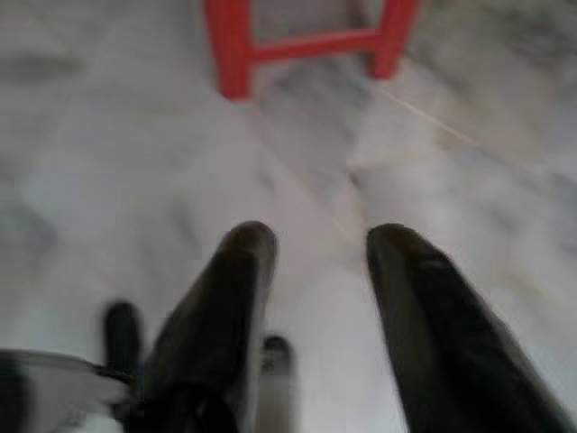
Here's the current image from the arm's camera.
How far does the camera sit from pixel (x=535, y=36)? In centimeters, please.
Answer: around 82.8 centimeters
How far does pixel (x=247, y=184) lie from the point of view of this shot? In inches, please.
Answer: around 25.8 inches
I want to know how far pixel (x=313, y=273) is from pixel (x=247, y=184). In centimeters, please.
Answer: around 19.6 centimeters
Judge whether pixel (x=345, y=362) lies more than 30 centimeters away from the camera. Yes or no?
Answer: yes
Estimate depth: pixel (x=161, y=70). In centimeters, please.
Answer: around 81.1 centimeters
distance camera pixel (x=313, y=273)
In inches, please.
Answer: around 24.5 inches
